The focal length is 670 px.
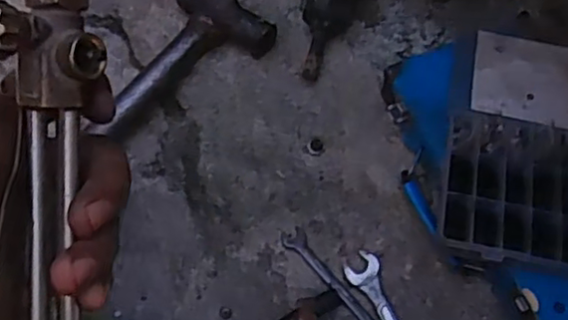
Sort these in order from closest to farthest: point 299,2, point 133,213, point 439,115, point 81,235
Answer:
point 81,235 → point 439,115 → point 133,213 → point 299,2

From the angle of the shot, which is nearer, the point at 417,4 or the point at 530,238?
the point at 530,238

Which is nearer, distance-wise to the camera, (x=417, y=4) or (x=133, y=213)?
(x=133, y=213)

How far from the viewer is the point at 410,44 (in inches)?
30.17

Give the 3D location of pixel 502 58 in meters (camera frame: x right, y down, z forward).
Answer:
(0.230, -0.107, 0.698)

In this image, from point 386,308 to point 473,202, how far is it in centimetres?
14.0

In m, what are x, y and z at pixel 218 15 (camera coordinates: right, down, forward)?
(-0.071, -0.158, 0.720)

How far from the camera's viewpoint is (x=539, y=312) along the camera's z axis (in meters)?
0.57

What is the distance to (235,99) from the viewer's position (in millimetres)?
722

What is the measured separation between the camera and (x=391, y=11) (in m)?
0.79

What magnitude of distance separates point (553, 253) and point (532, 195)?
0.05 metres

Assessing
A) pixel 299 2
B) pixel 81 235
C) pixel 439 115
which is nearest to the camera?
pixel 81 235

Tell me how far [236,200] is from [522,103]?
12.07 inches

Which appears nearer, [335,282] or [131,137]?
[335,282]

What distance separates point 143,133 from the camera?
0.74m

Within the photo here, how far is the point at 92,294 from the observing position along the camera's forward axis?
265mm

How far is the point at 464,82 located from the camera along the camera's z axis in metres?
0.69

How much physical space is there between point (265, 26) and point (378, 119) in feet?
0.52

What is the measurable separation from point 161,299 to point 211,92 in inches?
8.98

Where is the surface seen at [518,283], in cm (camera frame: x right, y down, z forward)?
(20.0, 10.5, 57.5)

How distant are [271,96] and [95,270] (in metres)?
0.48

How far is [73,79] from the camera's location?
254 mm

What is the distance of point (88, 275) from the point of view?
0.26 m
